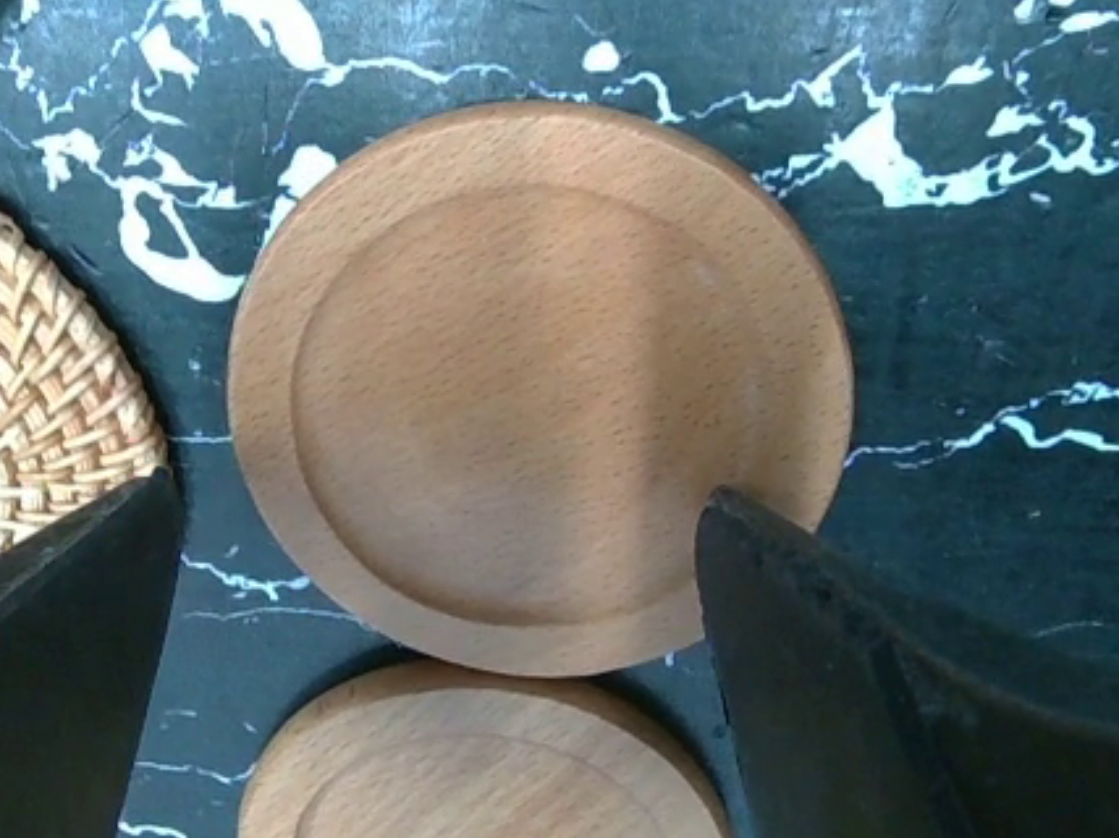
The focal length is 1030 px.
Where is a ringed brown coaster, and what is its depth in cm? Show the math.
Location: (543, 323)
Edge pixels: (325, 587), (749, 181)
Span in the image = sqrt((749 - 325)**2 + (587 - 181)**2) = 587 px
True span ~ 8.8 cm
Distance = focal length * true span / span in the image = 1030 * 8.8 / 587 = 15.4 cm
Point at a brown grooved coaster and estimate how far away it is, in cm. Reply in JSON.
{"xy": [459, 834], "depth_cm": 18.1}
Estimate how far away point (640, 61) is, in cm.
13.5
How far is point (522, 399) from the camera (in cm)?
14.8
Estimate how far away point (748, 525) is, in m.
0.126
